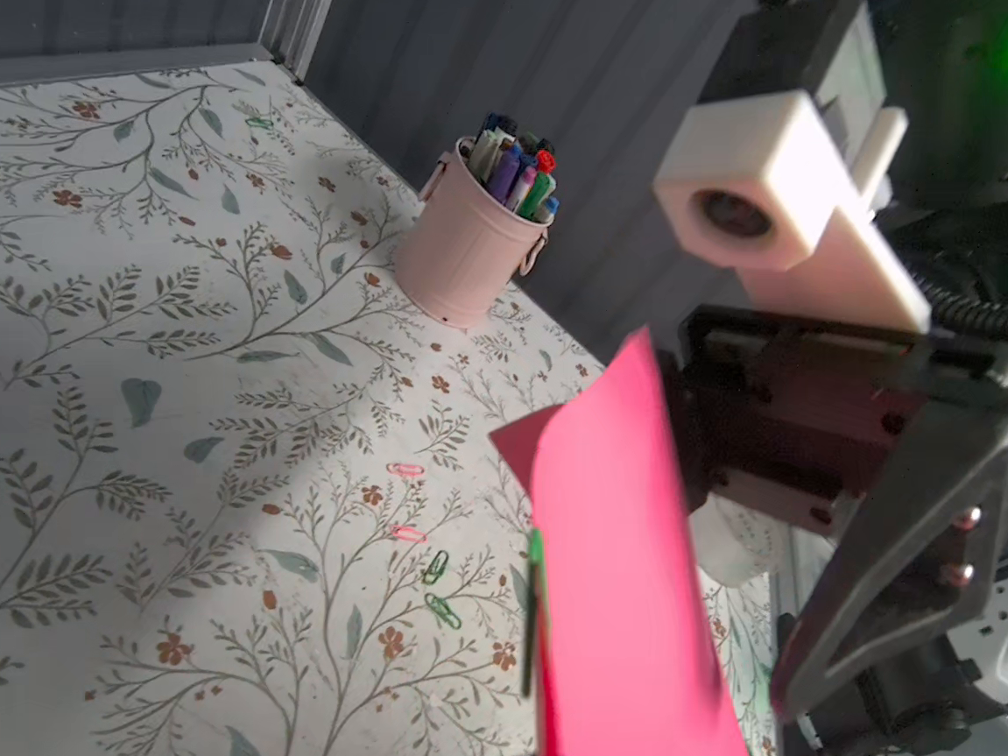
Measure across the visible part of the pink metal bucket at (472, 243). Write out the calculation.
Actual span ~ 11.2 cm
Edge pixels: (407, 296), (496, 201)
Span in pixels = sqrt((496 - 407)**2 + (296 - 201)**2) = 130 px
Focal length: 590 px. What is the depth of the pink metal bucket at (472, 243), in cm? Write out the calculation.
Depth = focal length * actual span / span in pixels = 590 * 11.2 / 130 = 50.8 cm
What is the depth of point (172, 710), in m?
0.254
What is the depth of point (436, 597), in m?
0.365
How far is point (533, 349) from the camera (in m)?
0.591
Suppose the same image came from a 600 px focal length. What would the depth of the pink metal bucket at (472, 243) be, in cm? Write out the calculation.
Depth = focal length * actual span / span in pixels = 600 * 11.2 / 130 = 51.7 cm
